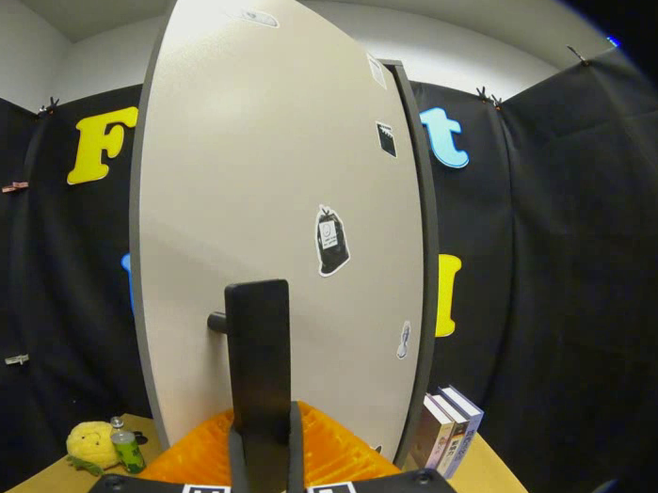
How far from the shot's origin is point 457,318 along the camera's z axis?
94.5cm

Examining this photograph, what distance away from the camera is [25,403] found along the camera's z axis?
1.558 ft

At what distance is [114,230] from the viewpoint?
28.54 inches

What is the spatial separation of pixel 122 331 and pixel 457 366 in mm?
1096

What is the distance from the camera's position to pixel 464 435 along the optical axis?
1.448 feet

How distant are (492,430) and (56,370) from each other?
156.1 cm

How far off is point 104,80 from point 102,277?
885 mm

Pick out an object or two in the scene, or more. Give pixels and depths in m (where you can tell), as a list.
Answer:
- small green bottle (126, 451): 0.409 m
- shoe cabinet door (273, 207)

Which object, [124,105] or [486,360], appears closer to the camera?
[124,105]

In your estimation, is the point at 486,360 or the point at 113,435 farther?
the point at 486,360

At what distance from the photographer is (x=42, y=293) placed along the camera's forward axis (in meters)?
0.632

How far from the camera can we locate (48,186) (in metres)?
0.674

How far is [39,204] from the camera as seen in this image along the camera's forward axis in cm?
65.0

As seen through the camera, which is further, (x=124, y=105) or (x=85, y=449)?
(x=124, y=105)

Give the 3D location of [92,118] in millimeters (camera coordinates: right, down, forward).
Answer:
(-755, -537, 728)

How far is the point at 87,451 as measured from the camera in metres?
0.369

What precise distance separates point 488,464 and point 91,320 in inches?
45.97

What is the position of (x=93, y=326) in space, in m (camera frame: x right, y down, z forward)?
(-0.674, 0.258, 0.674)
